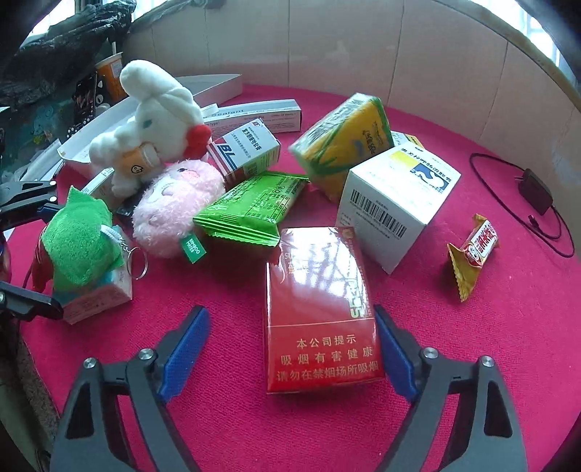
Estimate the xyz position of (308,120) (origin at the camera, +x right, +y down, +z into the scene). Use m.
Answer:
(0.028, -0.167, 0.262)

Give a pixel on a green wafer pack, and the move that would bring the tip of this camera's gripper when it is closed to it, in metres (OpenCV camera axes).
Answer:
[251,208], offset (-0.023, -0.059, 0.000)

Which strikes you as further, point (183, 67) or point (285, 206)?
point (183, 67)

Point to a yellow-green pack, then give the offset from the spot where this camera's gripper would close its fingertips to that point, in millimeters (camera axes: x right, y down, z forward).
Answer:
(345, 142), offset (40, -112, 15)

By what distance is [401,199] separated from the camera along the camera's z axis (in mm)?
102

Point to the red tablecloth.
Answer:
(490,344)

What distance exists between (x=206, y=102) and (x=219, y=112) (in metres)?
0.10

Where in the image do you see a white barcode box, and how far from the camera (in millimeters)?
(395, 203), 101 millimeters

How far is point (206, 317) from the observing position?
0.356 feet

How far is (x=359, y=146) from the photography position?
150mm

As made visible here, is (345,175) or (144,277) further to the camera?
(345,175)

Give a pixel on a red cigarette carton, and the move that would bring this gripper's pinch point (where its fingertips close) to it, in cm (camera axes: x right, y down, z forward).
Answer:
(320, 309), offset (1.4, -0.8, -3.0)

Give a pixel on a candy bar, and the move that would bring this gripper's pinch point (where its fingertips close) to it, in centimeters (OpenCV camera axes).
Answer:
(472, 254), offset (12.3, -3.1, -1.6)

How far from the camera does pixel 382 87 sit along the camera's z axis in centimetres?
30.1

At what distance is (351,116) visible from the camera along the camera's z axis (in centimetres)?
13.7

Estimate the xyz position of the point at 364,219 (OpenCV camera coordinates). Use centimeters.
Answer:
(4.5, -1.6, 12.4)

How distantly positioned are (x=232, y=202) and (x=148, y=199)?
0.184ft

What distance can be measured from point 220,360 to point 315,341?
0.175ft

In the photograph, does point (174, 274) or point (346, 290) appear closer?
point (346, 290)

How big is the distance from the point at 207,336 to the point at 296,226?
0.09m

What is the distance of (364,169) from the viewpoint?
115 millimetres

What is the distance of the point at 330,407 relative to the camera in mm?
89

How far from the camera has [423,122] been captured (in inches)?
11.70
